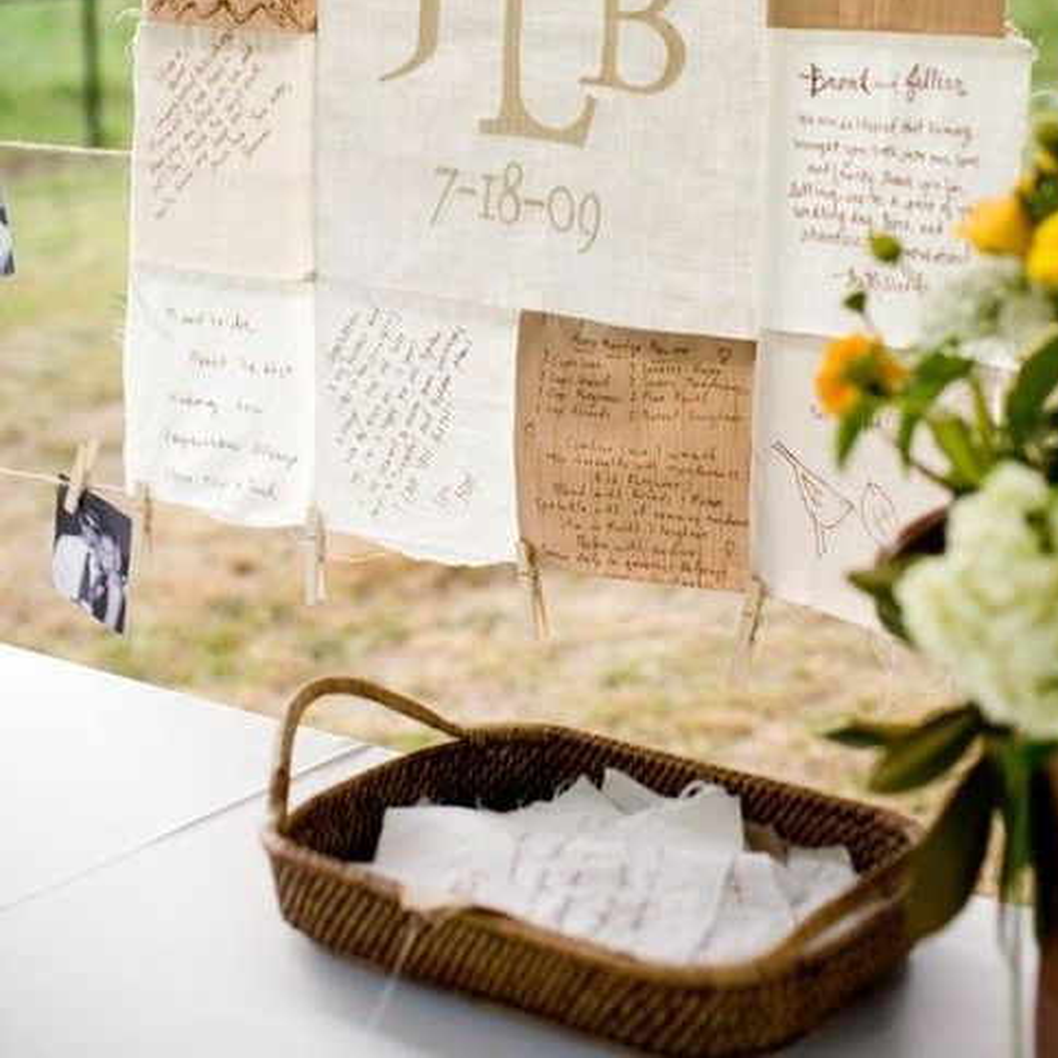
> What is the distance between the camera and the white flower bloom at (x=1037, y=597) in feet?
5.0 ft.
> Which one is closer up, the flower arrangement or the basket handle at (x=344, y=691)?
The flower arrangement.
